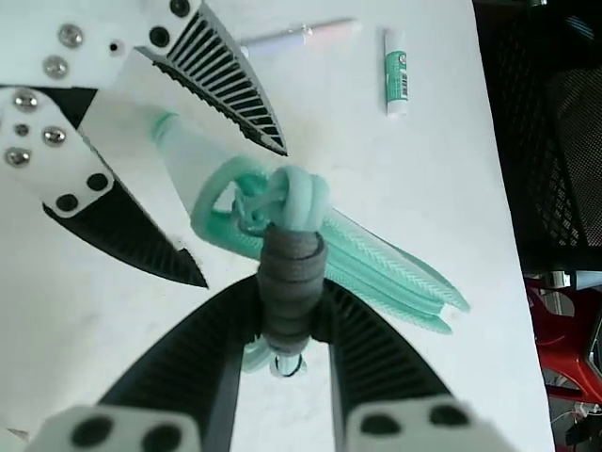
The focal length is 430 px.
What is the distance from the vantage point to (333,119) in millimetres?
403

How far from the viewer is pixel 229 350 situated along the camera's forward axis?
0.10 meters

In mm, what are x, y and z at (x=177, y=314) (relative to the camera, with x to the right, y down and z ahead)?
(-86, 69, 312)

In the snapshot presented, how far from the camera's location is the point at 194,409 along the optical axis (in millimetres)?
83

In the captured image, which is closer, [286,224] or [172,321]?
[286,224]

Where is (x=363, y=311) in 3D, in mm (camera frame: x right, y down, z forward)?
(19, 25, 116)

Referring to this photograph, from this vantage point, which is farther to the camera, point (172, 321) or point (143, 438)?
point (172, 321)

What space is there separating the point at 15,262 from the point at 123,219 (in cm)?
14.6

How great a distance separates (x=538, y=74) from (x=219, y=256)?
664 mm

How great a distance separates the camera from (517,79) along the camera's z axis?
0.74m

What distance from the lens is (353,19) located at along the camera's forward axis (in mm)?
428

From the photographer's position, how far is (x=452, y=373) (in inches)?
18.03

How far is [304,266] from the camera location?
0.12m

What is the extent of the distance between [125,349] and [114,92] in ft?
0.58

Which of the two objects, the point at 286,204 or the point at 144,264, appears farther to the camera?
the point at 144,264

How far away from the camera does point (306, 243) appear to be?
0.397 ft

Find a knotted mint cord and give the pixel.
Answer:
(296,200)

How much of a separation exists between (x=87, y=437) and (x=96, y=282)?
23.8 centimetres
